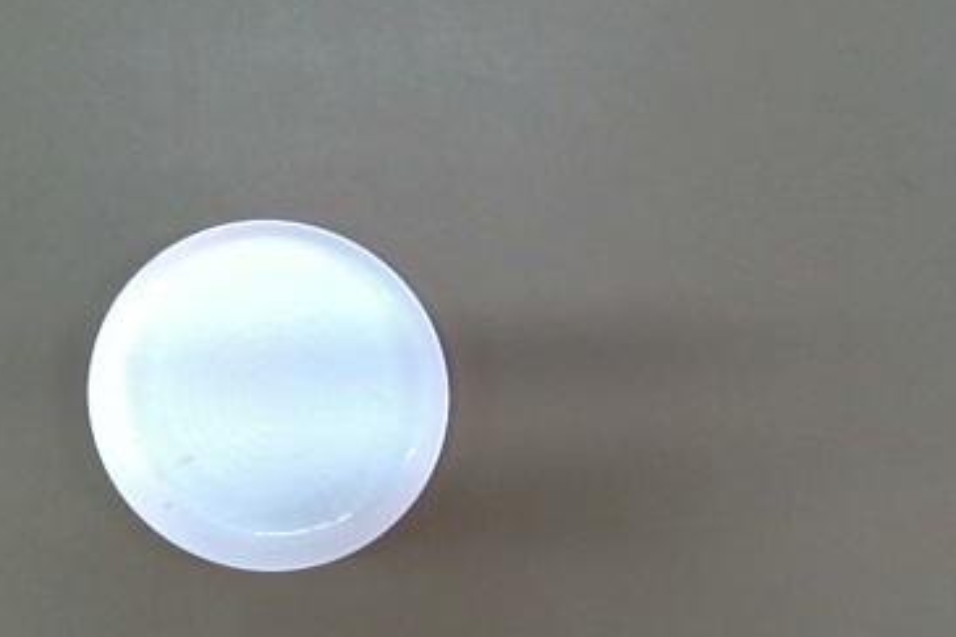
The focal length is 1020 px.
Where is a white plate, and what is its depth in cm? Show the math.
Position in the image: (271, 370)
Edge pixels: (90, 395), (446, 395)
Size in the image = 446 - 90 = 356 px
Real size: about 18.4 cm
Distance = focal length * real size / size in the image = 1020 * 18.4 / 356 = 52.7 cm
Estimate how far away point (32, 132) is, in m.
0.513
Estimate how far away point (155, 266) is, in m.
0.510
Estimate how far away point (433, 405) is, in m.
0.532
